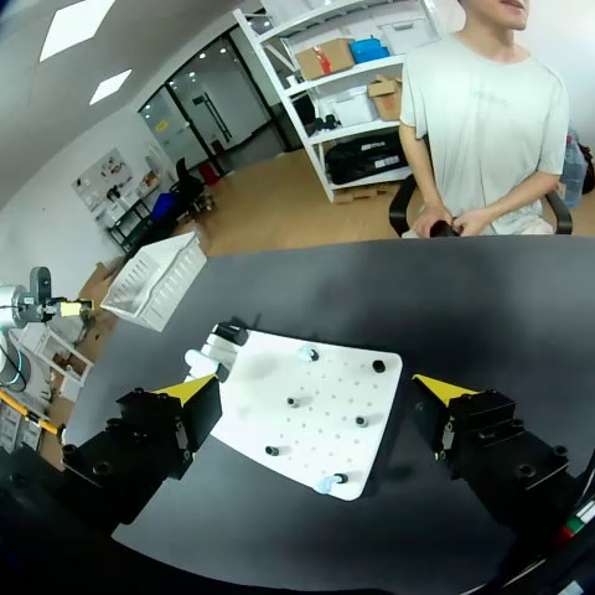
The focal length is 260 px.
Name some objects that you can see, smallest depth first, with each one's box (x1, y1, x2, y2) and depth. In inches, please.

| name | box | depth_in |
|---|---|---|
| white pegboard | [201, 331, 402, 501] | 10.2 |
| white plastic basket | [102, 232, 207, 332] | 24.4 |
| cardboard box | [368, 76, 402, 120] | 46.6 |
| white storage box | [332, 86, 378, 126] | 54.8 |
| white metal shelf | [309, 119, 399, 145] | 55.6 |
| white metal shelf | [330, 166, 412, 191] | 69.1 |
| black bag | [325, 133, 407, 183] | 70.3 |
| cardboard box | [333, 182, 400, 203] | 74.8 |
| black office chair | [170, 157, 206, 218] | 113.7 |

